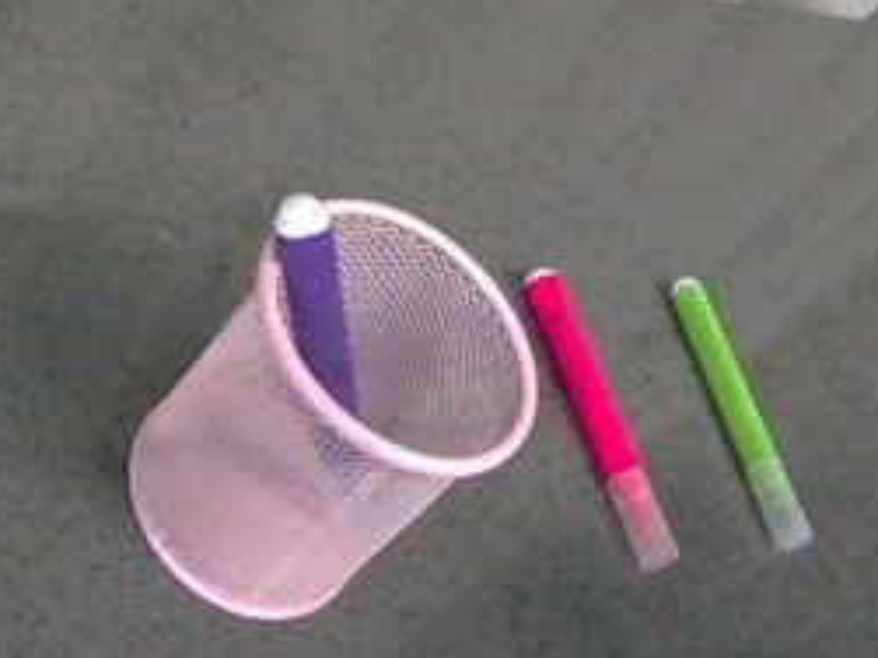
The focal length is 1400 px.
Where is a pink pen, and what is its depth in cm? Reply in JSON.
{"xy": [589, 390], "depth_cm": 55.6}
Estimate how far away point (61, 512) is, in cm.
39.7
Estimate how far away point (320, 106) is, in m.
0.602
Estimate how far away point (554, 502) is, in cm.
51.4
